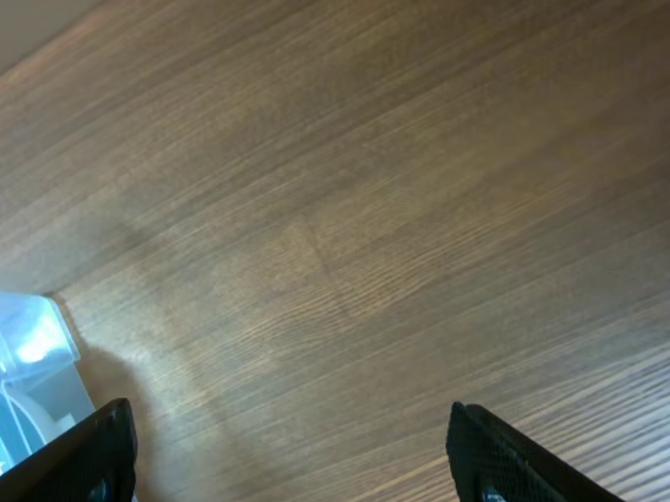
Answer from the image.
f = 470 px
Q1. What is the true 3D distance from the surface at (311,211) to the surface at (498,68)? Tell me briefly.
A1. About 191 millimetres.

Q2. Between the surface at (3,300) and the surface at (122,149), how far is it? Tell me briefly.
A2. That's roughly 165 millimetres.

Q3. How far back from the lens is the surface at (122,149)? Tell me briefly.
A3. About 426 millimetres.

Q4. What's the depth to the surface at (366,224)? Tell me briefly.
A4. About 390 millimetres from the camera.

Q5. Looking at this photo, what's the depth of the surface at (3,300)? Tell me briefly.
A5. 361 millimetres.

Q6. Estimate depth: the surface at (523,41). Tell me briefly.
A6. Looks like 387 millimetres.

Q7. What's the distance from my viewpoint to the surface at (498,68)? Tell me briefly.
A7. Estimated at 388 millimetres.

